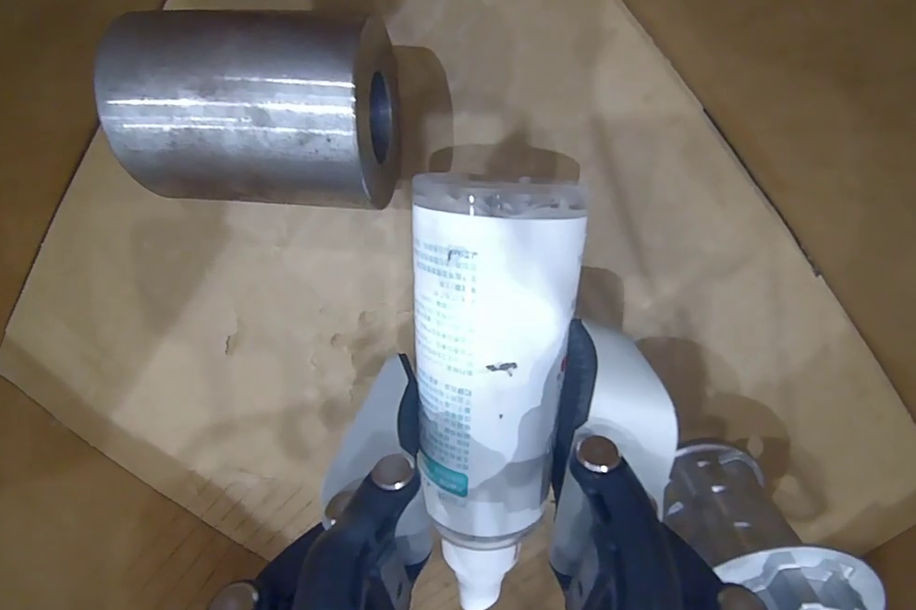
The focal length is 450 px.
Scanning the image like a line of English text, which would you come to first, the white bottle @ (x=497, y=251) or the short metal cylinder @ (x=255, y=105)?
The short metal cylinder.
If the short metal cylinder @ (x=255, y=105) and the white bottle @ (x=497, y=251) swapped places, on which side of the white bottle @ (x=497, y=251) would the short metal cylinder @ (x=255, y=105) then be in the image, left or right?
Right.
